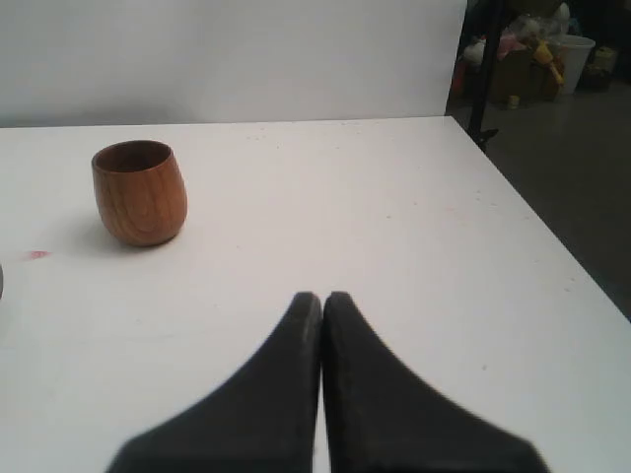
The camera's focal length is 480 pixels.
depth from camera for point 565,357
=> Approximately 347mm.
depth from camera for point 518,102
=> Approximately 2848mm.
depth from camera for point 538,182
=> Approximately 2073mm.
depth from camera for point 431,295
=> Approximately 398mm.
